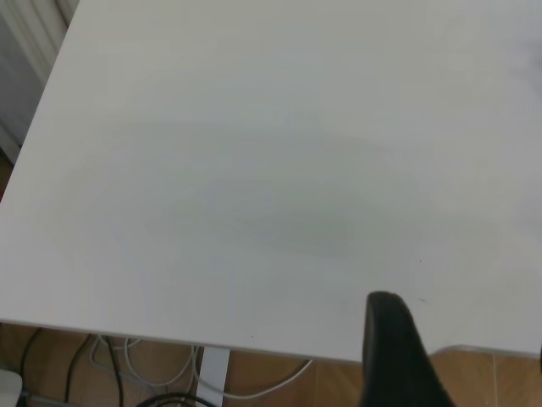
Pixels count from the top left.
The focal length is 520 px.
Work out how far point column 31, row 303 is from the camera's viewpoint.
1. 19.0 in
2. 179.7 in
3. 85.0 in
4. 40.2 in
=> 1
Depth to point column 215, row 262, please.
1. 13.4 in
2. 41.6 in
3. 19.5 in
4. 28.5 in
=> 3
Quick one: point column 306, row 112 or point column 487, row 324, which is farther out from the camera?
1. point column 487, row 324
2. point column 306, row 112
=> 2
How far does the camera sit from point column 358, row 69?
1. 23.4 in
2. 37.5 in
3. 60.2 in
4. 14.6 in
=> 1
Range to point column 129, row 214?
1. 97.9 in
2. 44.8 in
3. 9.4 in
4. 20.5 in
=> 4
how far away is point column 178, row 179 from the camera in this shot
1. 42.6 in
2. 21.1 in
3. 85.8 in
=> 2
